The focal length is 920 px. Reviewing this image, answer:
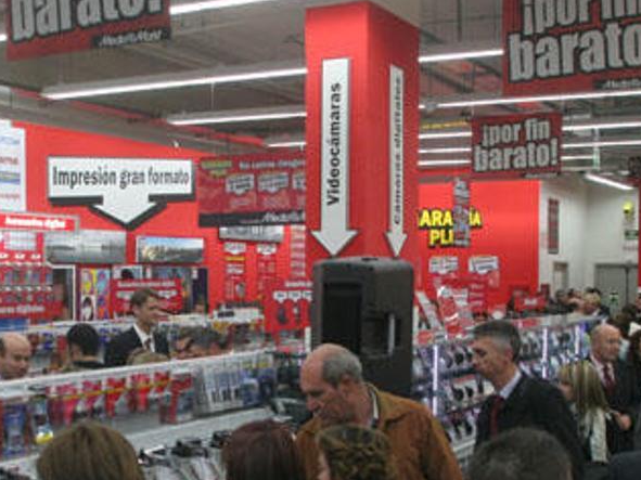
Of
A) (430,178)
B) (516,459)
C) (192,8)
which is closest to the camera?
(516,459)

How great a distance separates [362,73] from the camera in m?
8.88

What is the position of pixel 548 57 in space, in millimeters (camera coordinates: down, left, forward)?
(-1475, -1839, 7592)

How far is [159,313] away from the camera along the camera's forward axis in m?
7.61

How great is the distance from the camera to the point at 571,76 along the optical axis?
749 cm

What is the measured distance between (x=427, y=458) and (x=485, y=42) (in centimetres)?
709

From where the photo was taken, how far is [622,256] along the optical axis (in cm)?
2983

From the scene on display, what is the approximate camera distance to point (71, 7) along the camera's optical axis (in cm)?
599

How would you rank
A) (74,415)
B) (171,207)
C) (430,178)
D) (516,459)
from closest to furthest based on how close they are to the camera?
1. (516,459)
2. (74,415)
3. (171,207)
4. (430,178)

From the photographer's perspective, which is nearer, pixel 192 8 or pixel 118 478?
pixel 118 478

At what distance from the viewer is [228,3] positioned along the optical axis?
7975 mm

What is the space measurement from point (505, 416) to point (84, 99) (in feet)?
47.7

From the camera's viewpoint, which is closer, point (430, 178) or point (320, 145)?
point (320, 145)

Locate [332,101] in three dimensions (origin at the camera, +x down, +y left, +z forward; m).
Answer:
(-1.35, -0.11, 9.01)

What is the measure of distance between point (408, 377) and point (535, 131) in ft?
26.9

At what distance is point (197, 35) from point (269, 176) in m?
2.94

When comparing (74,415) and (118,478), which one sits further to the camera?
(74,415)

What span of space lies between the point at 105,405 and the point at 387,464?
2148 millimetres

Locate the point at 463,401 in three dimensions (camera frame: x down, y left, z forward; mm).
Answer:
(1190, -1051, 6897)

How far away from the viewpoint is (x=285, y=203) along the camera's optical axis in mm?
13053

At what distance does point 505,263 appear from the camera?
2523cm

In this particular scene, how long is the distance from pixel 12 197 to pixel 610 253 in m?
20.6

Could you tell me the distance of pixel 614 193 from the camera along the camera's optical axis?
30198 millimetres
